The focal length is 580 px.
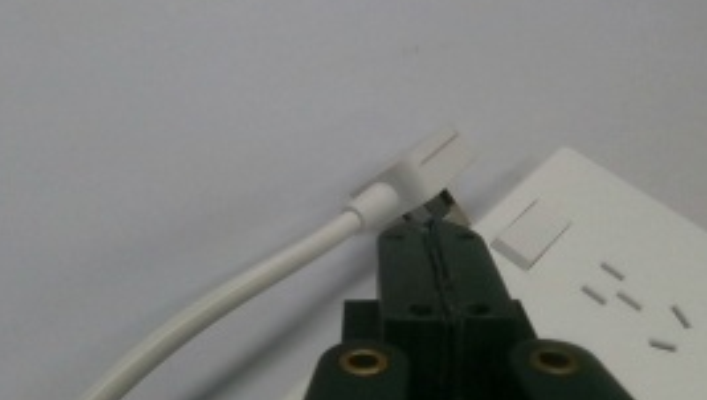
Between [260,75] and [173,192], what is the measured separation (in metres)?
0.079

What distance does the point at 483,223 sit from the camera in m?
0.187

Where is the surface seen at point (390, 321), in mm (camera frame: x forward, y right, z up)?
(78, 5, -17)

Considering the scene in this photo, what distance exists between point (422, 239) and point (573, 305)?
0.085 metres

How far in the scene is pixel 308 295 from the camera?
19.0cm

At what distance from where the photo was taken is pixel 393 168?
0.612 feet

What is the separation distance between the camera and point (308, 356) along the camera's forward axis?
17.5cm

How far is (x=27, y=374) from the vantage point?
0.164 m

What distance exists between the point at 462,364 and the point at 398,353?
1.1 cm

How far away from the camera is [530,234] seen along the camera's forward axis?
0.183 meters

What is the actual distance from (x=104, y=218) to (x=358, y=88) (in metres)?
0.125

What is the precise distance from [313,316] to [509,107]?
146mm

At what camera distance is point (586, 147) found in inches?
10.07

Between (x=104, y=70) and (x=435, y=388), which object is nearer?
(x=435, y=388)

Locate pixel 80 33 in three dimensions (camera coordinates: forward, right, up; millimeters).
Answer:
(278, -128, 78)

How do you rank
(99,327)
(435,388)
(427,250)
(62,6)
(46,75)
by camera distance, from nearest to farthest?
(435,388)
(427,250)
(99,327)
(46,75)
(62,6)

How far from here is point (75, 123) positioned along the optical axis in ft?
0.774

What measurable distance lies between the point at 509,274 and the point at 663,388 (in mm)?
52

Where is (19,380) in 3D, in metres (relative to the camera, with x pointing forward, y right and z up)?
(0.163, -0.095, -0.052)

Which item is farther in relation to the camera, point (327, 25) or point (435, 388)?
point (327, 25)

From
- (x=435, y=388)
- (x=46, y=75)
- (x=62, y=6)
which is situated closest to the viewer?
(x=435, y=388)

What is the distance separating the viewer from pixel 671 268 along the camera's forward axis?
0.181 meters

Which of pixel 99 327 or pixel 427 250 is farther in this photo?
pixel 99 327
